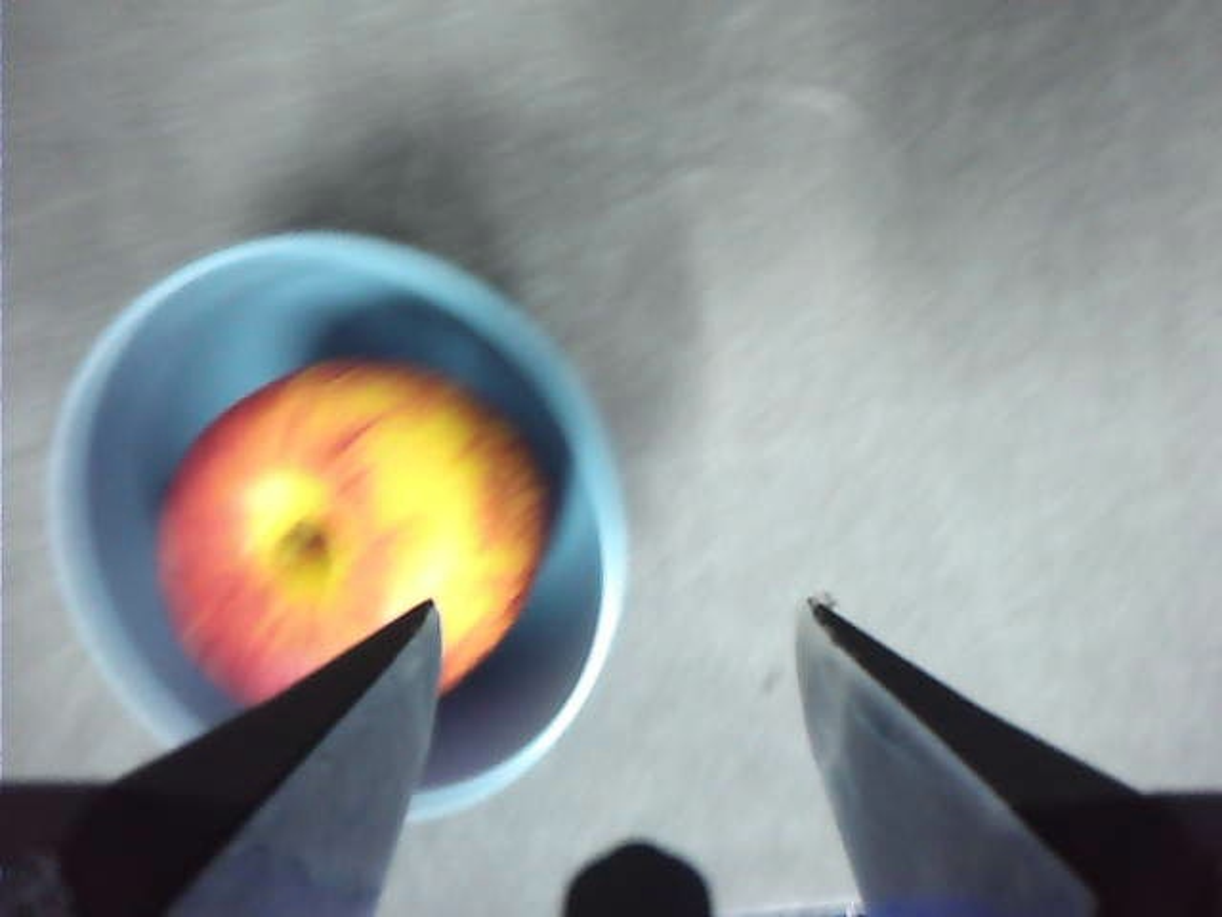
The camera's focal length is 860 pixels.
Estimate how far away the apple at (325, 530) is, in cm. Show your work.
Physical size ≈ 8.1 cm
Edges: (159, 542), (546, 515)
Size in pixels = sqrt((546 - 159)^2 + (542 - 515)^2) = 388 px
Depth = focal length * physical size / size in pixels = 860 * 8.1 / 388 = 18.0 cm
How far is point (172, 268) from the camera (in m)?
0.228
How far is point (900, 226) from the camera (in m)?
0.201
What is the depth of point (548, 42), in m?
0.202
